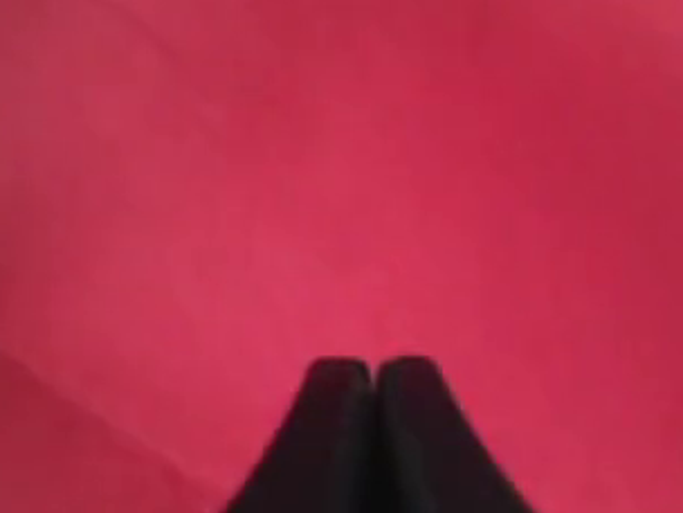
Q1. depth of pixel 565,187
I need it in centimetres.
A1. It's about 20.9 cm away.

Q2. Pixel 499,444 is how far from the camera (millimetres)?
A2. 198 mm.

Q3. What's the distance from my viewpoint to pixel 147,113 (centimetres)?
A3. Somewhere near 20.6 cm.

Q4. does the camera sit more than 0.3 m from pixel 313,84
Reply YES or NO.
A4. NO

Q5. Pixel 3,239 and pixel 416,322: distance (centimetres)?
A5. Straight line: 7.5 cm.

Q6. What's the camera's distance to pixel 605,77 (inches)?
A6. About 8.4 in from the camera.

